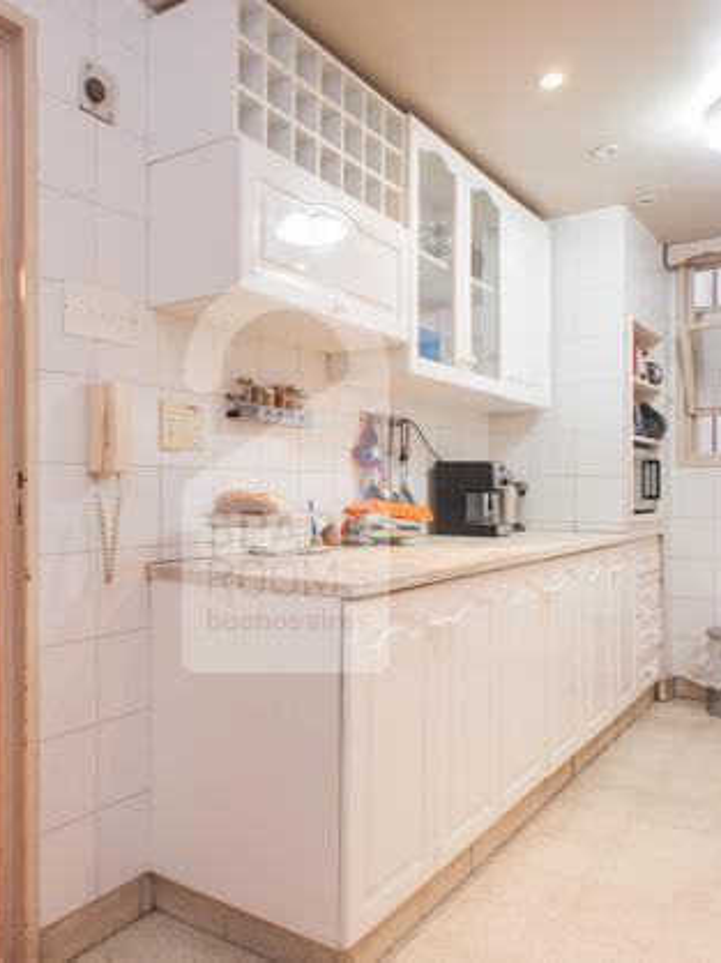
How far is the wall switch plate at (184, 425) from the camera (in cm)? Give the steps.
Endpoints: (181, 400), (181, 452)
True size ≈ 13.6 cm
Size in the image = 452 - 400 = 52 px
Focal length ≈ 770 px
Depth = focal length × true size / size in the image = 770 × 13.6 / 52 = 201.4 cm
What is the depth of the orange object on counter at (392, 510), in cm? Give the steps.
Endpoints: (344, 506), (431, 513)
True size ≈ 28.9 cm
Size in the image = √((431 - 344)² + (513 - 506)²) = 87 px
Depth = focal length × true size / size in the image = 770 × 28.9 / 87 = 255.8 cm
